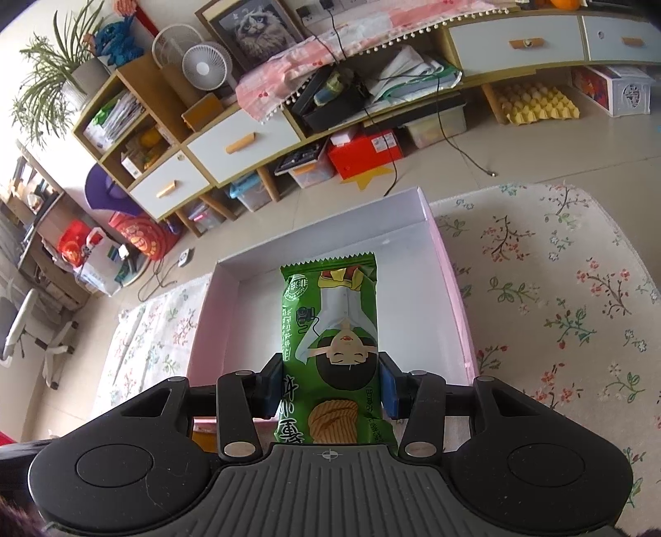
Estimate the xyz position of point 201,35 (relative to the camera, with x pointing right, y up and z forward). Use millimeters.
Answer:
(-460, 887, 753)

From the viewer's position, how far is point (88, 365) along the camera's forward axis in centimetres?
131.4

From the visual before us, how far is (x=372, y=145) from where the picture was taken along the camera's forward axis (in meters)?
0.90

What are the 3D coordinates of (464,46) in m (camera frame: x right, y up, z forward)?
(0.366, 0.657, 0.599)

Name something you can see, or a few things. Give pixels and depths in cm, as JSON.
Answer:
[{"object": "green snack packet", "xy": [330, 330], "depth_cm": 12.6}]

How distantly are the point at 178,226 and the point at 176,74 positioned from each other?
70.6 cm

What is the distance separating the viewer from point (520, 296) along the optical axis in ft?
0.70

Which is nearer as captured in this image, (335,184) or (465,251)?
(465,251)

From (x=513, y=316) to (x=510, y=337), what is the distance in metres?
0.02

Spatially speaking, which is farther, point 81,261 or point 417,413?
point 81,261

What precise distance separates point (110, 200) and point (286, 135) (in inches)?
35.06

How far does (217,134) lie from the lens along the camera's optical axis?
87.2 cm

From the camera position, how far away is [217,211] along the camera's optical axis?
120.9cm

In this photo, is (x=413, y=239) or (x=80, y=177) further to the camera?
(x=80, y=177)

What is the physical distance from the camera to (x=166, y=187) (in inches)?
40.98

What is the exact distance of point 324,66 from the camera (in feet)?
2.32

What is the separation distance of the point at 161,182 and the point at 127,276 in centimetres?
81.6

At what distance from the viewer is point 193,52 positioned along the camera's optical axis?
0.72m
